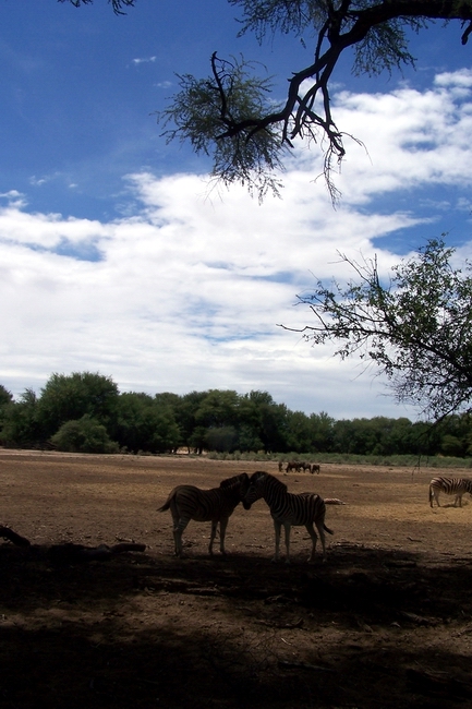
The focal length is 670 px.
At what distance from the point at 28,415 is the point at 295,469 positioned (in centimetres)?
3853

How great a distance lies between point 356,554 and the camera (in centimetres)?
1276

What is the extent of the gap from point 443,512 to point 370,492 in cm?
806

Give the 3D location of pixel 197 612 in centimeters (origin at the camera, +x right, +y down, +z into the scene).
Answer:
(-45, 301, 783)

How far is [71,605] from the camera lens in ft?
25.6

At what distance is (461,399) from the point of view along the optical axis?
10.8 metres

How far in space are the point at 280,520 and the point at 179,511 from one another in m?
1.81

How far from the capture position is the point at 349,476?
46.1m

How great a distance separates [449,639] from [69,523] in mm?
9430

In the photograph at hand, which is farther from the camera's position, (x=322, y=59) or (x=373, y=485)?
(x=373, y=485)

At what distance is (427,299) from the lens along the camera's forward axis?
10.5m

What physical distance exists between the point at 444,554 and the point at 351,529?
144 inches

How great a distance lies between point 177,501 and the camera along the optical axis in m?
11.3

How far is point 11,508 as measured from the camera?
670 inches

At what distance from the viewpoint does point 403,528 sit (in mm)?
17688

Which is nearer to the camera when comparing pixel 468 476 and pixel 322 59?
pixel 322 59

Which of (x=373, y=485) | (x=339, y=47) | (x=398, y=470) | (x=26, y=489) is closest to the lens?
(x=339, y=47)

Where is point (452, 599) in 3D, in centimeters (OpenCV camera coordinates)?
(304, 342, 937)

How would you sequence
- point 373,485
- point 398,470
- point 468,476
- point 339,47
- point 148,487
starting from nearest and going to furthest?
point 339,47 → point 148,487 → point 373,485 → point 468,476 → point 398,470

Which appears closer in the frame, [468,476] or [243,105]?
[243,105]

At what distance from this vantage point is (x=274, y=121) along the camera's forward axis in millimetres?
11289

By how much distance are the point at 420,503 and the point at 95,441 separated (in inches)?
1826

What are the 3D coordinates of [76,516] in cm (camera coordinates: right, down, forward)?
(-382, 389, 1608)
